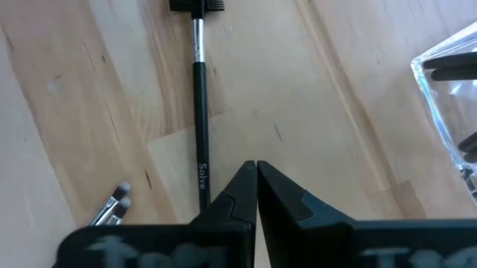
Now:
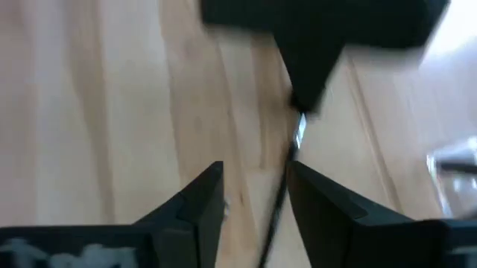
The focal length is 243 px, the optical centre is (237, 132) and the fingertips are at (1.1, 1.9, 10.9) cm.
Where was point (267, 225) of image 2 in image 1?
[198, 208]
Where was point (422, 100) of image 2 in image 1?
out of view
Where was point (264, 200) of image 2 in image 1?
[182, 175]
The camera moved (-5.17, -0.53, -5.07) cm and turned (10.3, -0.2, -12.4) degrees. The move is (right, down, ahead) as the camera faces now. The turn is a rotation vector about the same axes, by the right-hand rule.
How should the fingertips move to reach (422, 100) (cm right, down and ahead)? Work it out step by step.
Same point in image 1: out of view, so can't triangulate
Depth by eye ≈ 18.4 cm
Right of the camera ≈ 14.2 cm
Down from the camera ≈ -2.4 cm
From the fingertips = (right, down, depth) − fingertips = (14.2, -2.4, 18.4) − (1.1, 1.9, 10.9) = (13.1, -4.3, 7.5) cm
Between the fingers? no
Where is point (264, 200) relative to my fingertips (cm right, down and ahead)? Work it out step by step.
Same point in image 1: (182, 175)
Lens distortion: small
Without the rotation = (182, 175) rotated by (-10.3, 0.2, 12.4) degrees = (167, 208)
Disparity in x = 167 − 264 = -97 px
Pixels from centre = 167 − 237 = -70 px
Depth = (focal length × move right − pixels from centre × move ahead) ÷ disparity = (243 × (-5.17) − (-70) × (-5.07)) ÷ (-97) = (-1256.31 − 354.9) ÷ (-97) = -1611.21 ÷ (-97) = 16.6 cm
Right of the camera = (x − centre x) × depth ÷ focal length = (264 − 237) × 16.6 ÷ 243 = 1.8 cm
Down from the camera = (y − centre y) × depth ÷ focal length = (200 − 132) × 16.6 ÷ 243 = 4.6 cm
From the fingertips = (right, down, depth) − fingertips = (1.8, 4.6, 16.6) − (1.1, 1.9, 10.9) = (0.7, 2.7, 5.7) cm
Between the fingers? no
